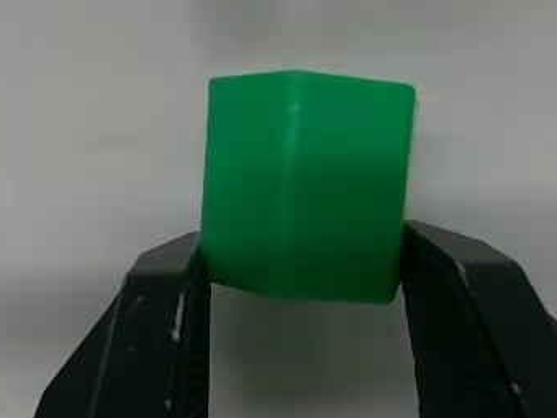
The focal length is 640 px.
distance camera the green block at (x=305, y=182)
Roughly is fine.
8 centimetres.
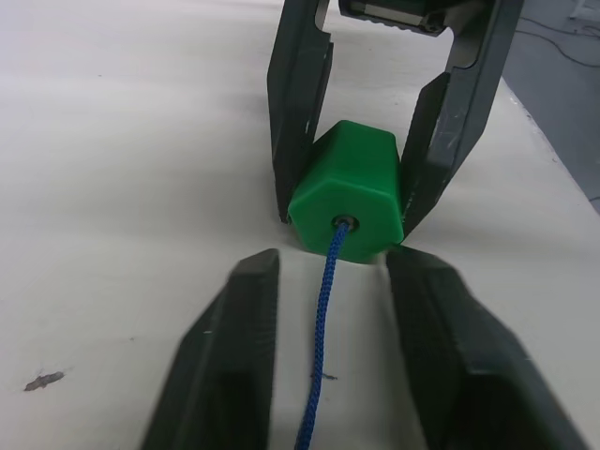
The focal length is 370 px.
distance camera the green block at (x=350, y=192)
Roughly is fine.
9 centimetres.
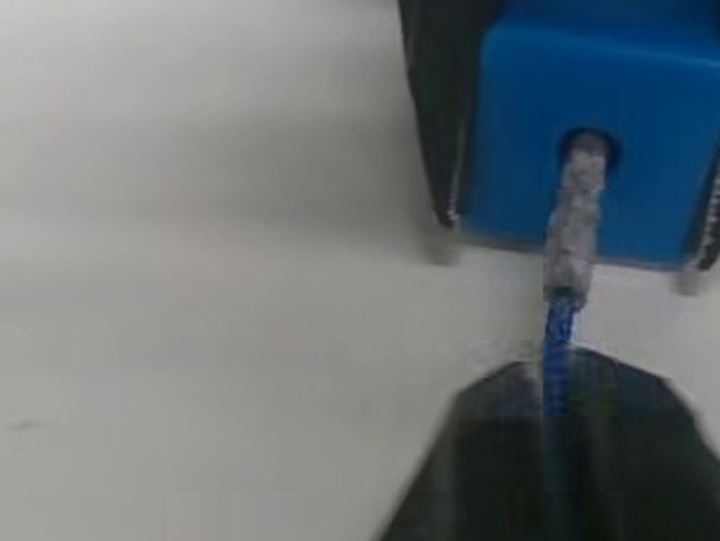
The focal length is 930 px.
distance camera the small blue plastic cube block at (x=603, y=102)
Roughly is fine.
11 centimetres.
